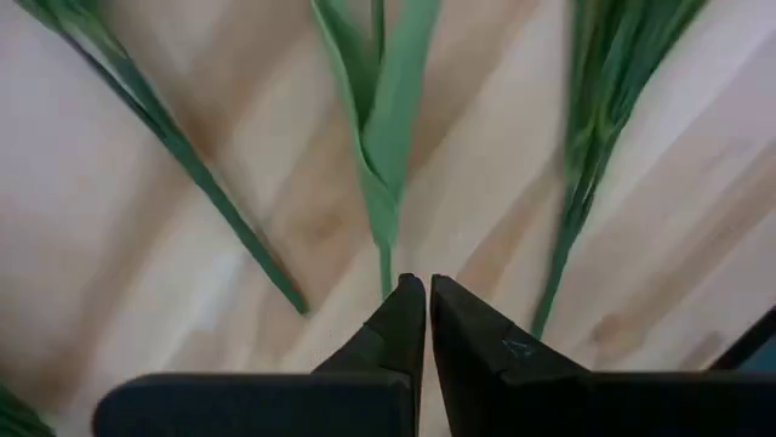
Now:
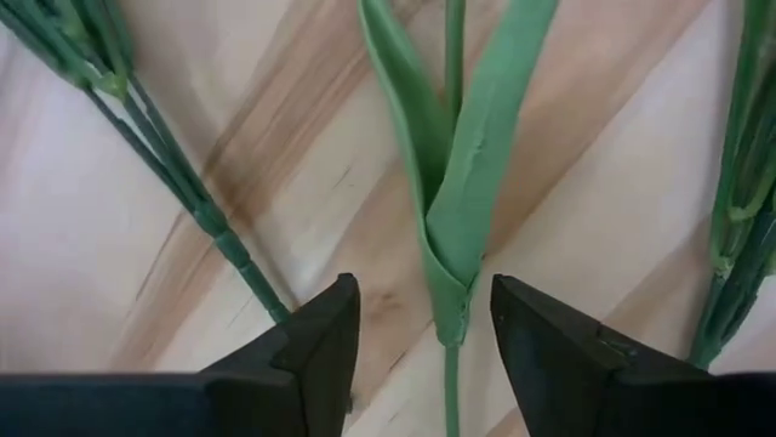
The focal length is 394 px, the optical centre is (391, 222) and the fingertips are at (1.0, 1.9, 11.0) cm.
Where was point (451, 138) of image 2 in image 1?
[377, 78]
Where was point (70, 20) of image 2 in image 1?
out of view
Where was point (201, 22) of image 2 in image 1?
out of view
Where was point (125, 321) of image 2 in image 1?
[98, 248]
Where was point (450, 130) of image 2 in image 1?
[376, 70]
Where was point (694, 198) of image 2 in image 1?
[552, 131]
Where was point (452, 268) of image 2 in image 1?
[382, 179]
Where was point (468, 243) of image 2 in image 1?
[394, 158]
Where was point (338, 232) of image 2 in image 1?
[290, 162]
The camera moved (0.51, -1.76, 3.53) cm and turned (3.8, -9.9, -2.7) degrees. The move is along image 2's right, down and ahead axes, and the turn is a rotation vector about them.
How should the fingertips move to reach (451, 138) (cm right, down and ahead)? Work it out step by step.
Match in image 1: (377, 78)
Lens distortion: small
Corrected for the turn = (377, 78) rotated by (-3.8, 9.9, 2.7) degrees = (451, 107)
Shift in y = 107 - 138 = -31 px
Pixels from centre = 107 - 222 = -115 px
Depth = (focal length × move down - pixels from centre × move ahead) / shift = (394 × (-1.76) - (-115) × 3.53) / (-31) = (-693.44 - (-405.95)) / (-31) = -287.49 / (-31) = 9.3 cm
Right of the camera = (x - centre x) × depth / focal length = (451 - 391) × 9.3 / 394 = 1.4 cm
Down from the camera = (y - centre y) × depth / focal length = (138 - 222) × 9.3 / 394 = -2.0 cm
From the fingertips = (right, down, depth) - fingertips = (1.4, -2.0, 9.3) - (1.0, 1.9, 11.0) = (0.4, -3.9, -1.7) cm
Between the fingers? no
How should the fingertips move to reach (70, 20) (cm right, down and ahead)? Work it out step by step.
Match in image 1: out of view, so can't triangulate
Depth by eye ≈ 9.7 cm
Right of the camera = (x - centre x) × depth / focal length = (70 - 391) × 9.7 / 394 = -7.9 cm
Down from the camera = (y - centre y) × depth / focal length = (20 - 222) × 9.7 / 394 = -5.0 cm
From the fingertips = (right, down, depth) - fingertips = (-7.9, -5.0, 9.7) - (1.0, 1.9, 11.0) = (-8.9, -6.9, -1.3) cm
Between the fingers? no
